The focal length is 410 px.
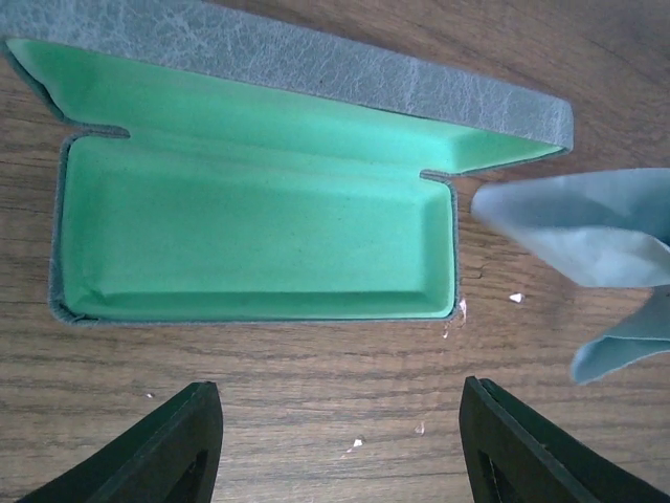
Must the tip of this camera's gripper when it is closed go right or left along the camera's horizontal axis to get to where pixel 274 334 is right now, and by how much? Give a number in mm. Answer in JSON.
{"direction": "left", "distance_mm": 28}

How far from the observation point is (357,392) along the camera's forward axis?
0.19m

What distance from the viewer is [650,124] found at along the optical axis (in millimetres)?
283

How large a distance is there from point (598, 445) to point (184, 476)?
0.851 ft

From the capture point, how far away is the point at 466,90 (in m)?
0.12

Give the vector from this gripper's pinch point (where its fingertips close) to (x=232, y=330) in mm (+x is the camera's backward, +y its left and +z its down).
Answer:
(-75, 45, -3)

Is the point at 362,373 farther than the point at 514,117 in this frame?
Yes

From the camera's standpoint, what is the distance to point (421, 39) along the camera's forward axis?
0.21 m

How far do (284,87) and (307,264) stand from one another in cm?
9.5

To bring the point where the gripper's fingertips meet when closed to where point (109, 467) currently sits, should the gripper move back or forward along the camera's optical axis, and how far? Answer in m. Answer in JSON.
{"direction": "back", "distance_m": 0.038}

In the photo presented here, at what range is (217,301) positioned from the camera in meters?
0.16

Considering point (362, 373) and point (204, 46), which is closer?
point (204, 46)

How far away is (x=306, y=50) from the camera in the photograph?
98mm

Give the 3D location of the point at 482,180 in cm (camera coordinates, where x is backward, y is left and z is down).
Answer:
(-22.4, -7.8, -4.1)

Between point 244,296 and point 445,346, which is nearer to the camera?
point 244,296

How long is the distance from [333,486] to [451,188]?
14.7 cm

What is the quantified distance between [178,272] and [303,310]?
0.05 metres

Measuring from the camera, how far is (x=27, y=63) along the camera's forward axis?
0.09m

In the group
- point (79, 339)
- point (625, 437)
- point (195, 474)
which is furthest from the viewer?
point (625, 437)

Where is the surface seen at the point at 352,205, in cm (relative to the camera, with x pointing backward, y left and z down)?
(-19.1, -0.6, -2.3)

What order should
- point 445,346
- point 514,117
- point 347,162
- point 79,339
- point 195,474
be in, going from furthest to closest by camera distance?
point 445,346 > point 347,162 > point 79,339 > point 514,117 > point 195,474

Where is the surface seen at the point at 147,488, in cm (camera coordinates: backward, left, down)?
(-6.1, 2.9, 3.5)

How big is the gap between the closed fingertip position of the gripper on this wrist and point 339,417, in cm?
9.7

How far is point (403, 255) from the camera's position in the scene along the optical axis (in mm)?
199

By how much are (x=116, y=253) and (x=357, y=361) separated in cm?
11.1

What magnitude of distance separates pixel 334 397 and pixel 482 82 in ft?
0.46

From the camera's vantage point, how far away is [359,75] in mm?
104
